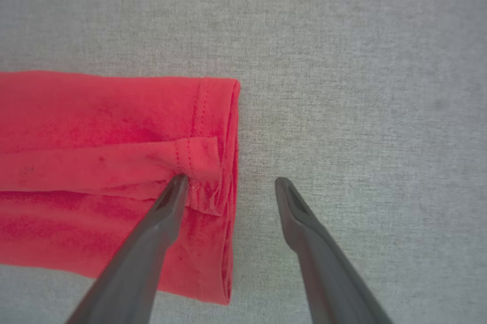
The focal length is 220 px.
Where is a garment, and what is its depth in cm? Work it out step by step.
Position in the image: (65, 145)
Edges: (79, 273), (87, 75)
Size in pixels = sqrt((87 - 79)^2 + (273 - 75)^2) = 198 px
Real size: about 11.4 cm
Distance = focal length * real size / size in pixels = 220 * 11.4 / 198 = 12.7 cm
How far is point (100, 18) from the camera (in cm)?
12.3
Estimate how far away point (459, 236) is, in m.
0.12
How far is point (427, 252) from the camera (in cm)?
12.0
